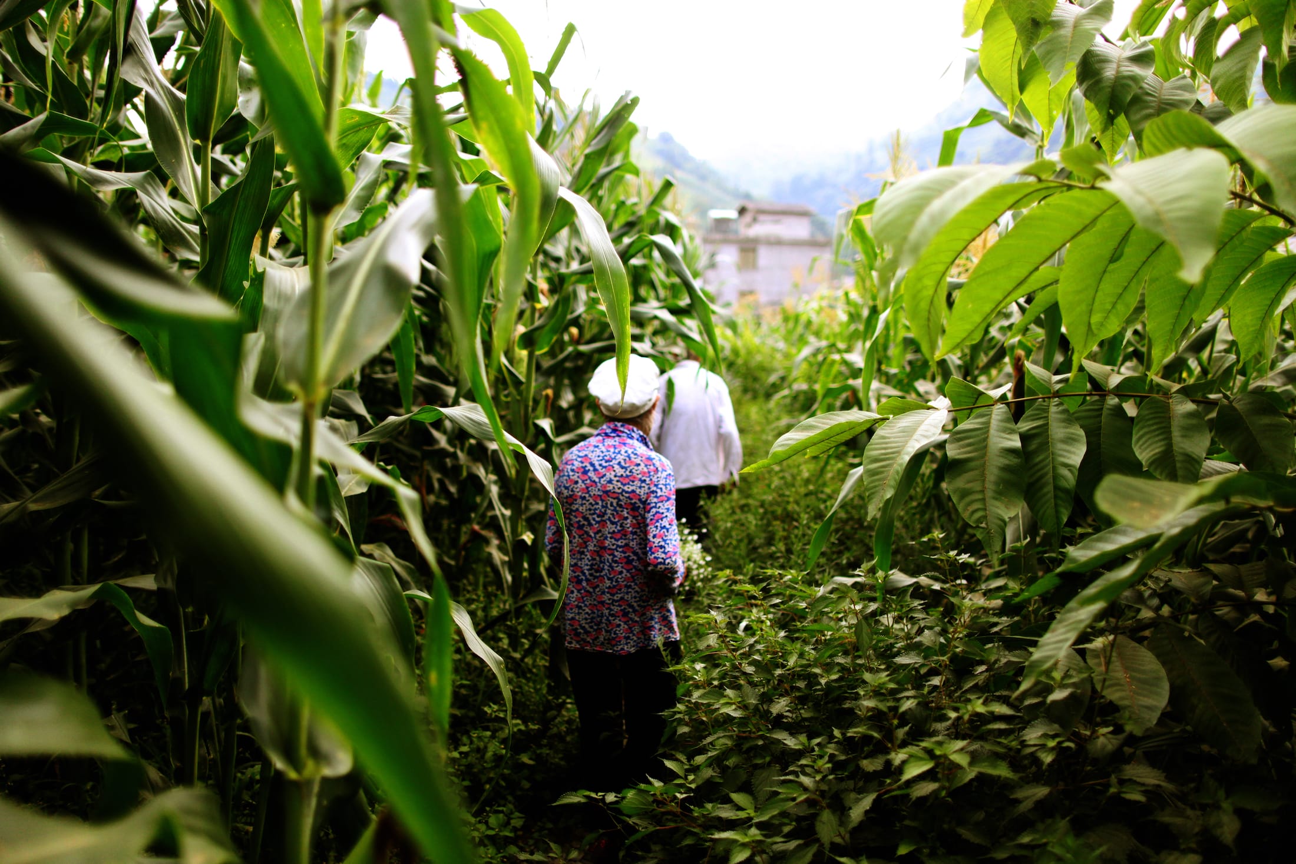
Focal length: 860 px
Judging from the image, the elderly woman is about 1.53 meters long.
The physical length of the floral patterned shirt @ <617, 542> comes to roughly 0.83 meters.
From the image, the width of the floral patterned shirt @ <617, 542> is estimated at 0.46 meters.
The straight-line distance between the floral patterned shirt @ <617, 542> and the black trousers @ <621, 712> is 0.60 meters.
